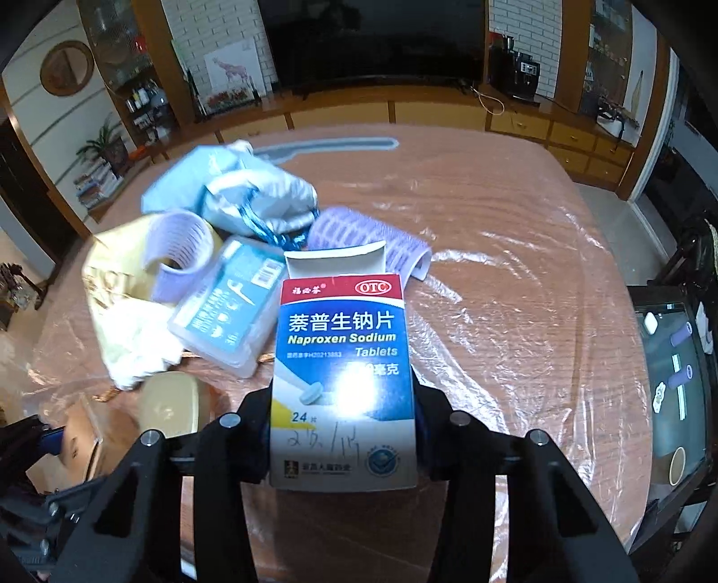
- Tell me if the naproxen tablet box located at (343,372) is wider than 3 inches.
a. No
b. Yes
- a
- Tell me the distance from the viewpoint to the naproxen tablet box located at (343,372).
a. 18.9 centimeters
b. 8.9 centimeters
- b
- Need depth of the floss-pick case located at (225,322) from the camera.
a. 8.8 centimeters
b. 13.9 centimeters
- b
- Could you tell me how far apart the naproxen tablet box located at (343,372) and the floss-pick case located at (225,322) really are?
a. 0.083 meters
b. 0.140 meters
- a
